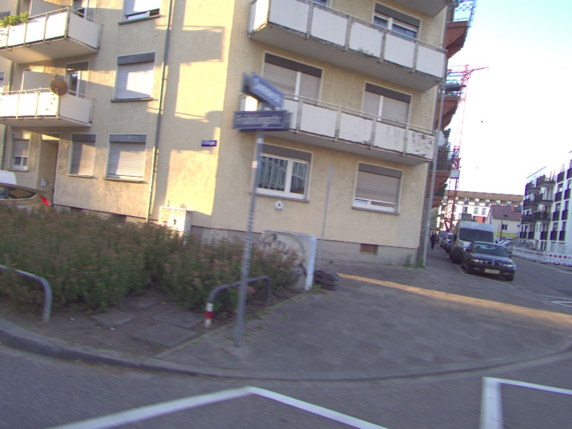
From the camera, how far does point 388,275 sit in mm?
10818

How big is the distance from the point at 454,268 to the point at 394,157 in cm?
724

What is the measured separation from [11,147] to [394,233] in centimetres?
1748

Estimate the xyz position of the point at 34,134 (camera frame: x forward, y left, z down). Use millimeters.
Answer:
(15640, 11026, -3375)

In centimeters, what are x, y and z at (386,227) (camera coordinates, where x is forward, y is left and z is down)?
(1341, -382, 49)

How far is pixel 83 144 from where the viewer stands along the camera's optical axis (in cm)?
1428

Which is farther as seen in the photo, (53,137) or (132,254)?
(53,137)

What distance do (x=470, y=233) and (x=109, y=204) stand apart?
62.2 feet

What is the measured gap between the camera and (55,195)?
14707mm

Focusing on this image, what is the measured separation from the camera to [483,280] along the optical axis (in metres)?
13.4

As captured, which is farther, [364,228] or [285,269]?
[364,228]

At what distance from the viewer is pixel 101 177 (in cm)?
1356

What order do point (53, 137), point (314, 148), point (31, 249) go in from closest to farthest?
point (31, 249) → point (314, 148) → point (53, 137)

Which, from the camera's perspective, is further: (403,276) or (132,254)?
(403,276)

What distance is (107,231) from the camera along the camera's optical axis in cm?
704

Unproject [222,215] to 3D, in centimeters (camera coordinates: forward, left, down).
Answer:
(1121, 201, 4)

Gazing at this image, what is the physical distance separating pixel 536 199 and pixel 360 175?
2436 inches

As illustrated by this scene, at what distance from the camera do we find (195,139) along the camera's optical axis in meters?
11.6

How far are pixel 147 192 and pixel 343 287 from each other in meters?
7.95

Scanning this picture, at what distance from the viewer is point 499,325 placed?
640 cm

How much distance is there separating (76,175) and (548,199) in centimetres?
6774

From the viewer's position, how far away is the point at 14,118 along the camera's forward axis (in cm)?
1432

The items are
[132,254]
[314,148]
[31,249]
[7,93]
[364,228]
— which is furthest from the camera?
[7,93]
